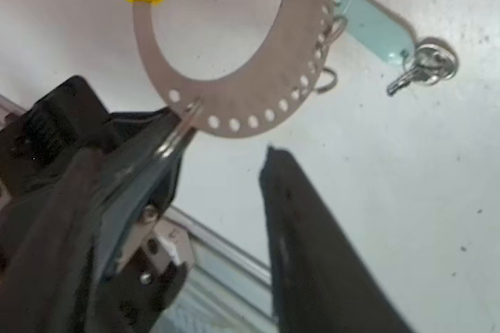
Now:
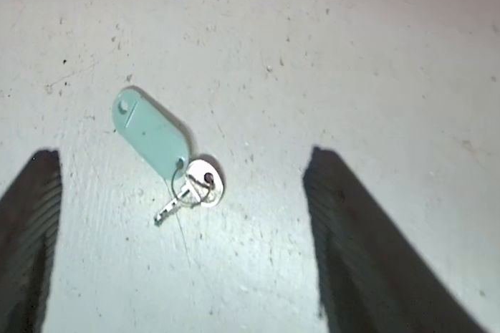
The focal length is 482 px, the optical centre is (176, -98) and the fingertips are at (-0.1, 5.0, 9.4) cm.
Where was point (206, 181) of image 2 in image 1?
[437, 60]
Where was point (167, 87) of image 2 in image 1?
out of view
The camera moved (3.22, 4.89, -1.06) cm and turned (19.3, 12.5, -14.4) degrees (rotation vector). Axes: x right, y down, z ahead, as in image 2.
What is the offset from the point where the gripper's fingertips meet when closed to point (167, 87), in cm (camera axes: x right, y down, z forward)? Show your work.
In image 1: out of view, so can't triangulate
Depth ~ 23.4 cm
Right of the camera ~ -0.4 cm
Down from the camera ~ 8.4 cm
Offset = (right, down, depth) - fingertips = (-0.4, 8.4, 23.4) - (-0.1, 5.0, 9.4) = (-0.3, 3.4, 14.0) cm
Would the fingertips close on that exact spot? no
